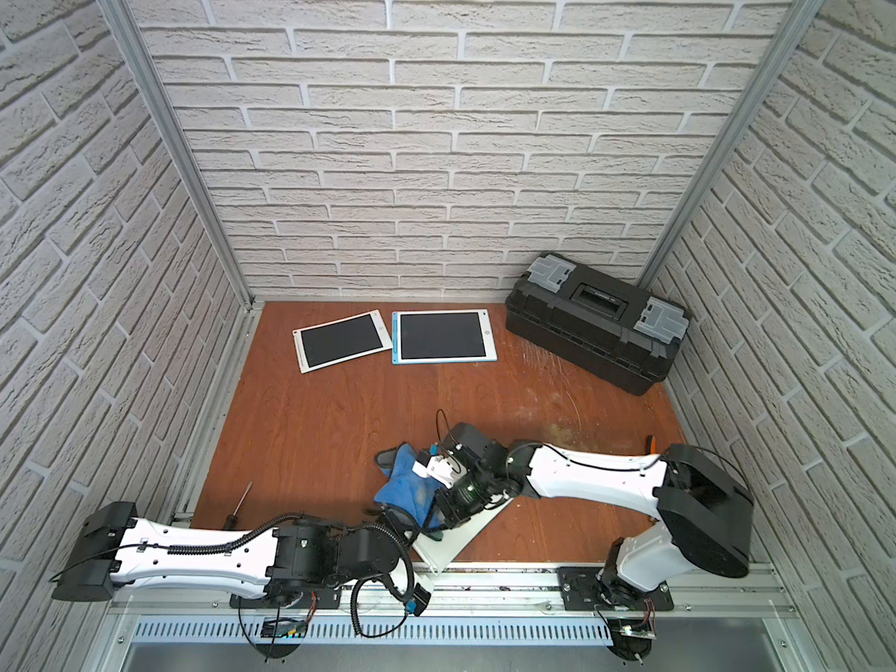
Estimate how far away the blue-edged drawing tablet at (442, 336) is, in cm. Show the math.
Physical span ≈ 29.2 cm
Edge pixels: (391, 338), (494, 335)
Span in the image = √((494 − 391)² + (338 − 335)²) = 103 px
Focal length ≈ 410 px
Distance from the camera = focal length × physical span ÷ span in the image = 410 × 29.2 ÷ 103 = 116.2 cm
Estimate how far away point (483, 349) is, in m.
1.112
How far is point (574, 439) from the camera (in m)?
0.946
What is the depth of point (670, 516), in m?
0.432
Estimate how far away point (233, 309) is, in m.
1.205
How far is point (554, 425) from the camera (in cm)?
97.0
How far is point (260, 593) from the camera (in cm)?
61.8
